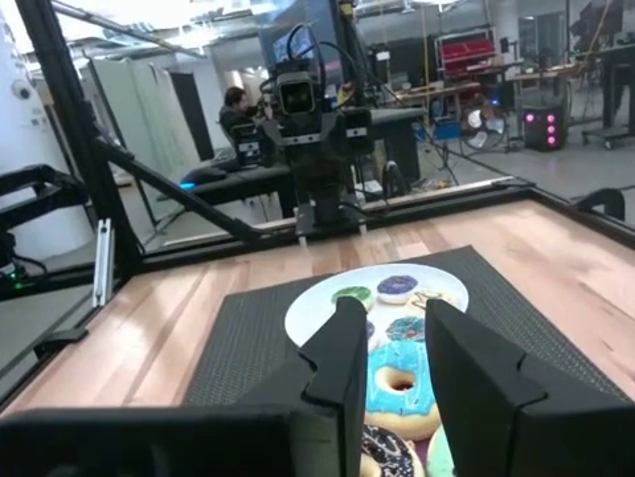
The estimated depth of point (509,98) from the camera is 3.93 meters.
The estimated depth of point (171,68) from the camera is 4.20 meters.
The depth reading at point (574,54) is 3.79 meters.
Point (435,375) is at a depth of 0.09 meters.
